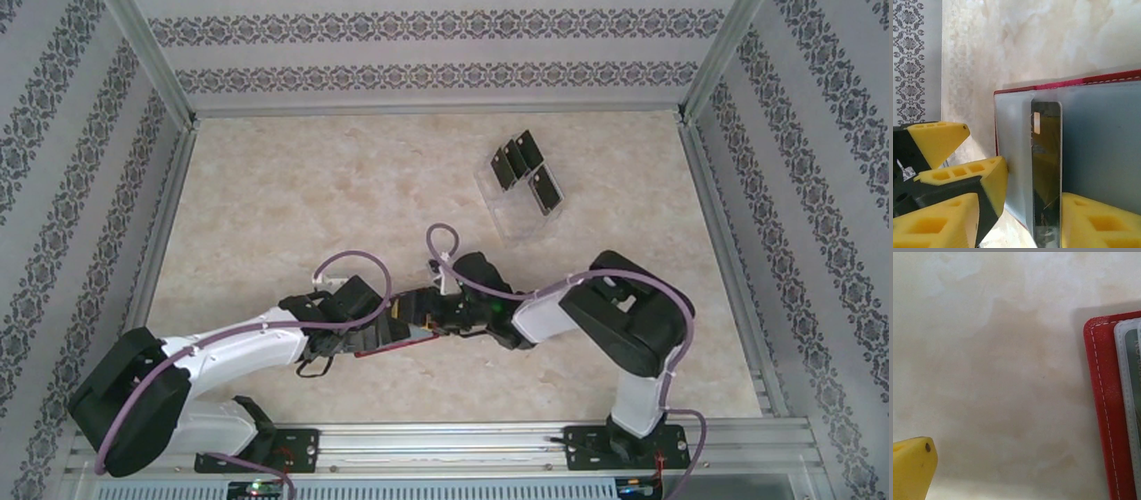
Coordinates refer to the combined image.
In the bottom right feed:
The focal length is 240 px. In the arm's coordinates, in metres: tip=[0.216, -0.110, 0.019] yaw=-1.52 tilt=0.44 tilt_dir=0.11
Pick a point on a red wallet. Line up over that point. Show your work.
Red wallet: at (1102, 416)
Going straight down, the gripper lands at: (1054, 441)
Error right in the picture ~ 0.020 m
Error up in the picture ~ 0.013 m
Picture right, in the arm's axes = (cos(yaw), sin(yaw)) = (cos(-1.52), sin(-1.52)) = (0.051, -0.999)
Picture up, in the arm's axes = (-sin(yaw), cos(yaw)) = (0.999, 0.051)
Move = error right * picture right + error up * picture up = 0.020 * (0.051, -0.999) + 0.013 * (0.999, 0.051) = (0.014, -0.019) m
Goal = tip + move = (0.216, -0.110) + (0.014, -0.019) = (0.230, -0.129) m
Distance to move = sqrt(0.014**2 + (-0.019)**2) = 0.024 m
Already lined up (within 0.02 m)? 0.024 >= 0.02, so no
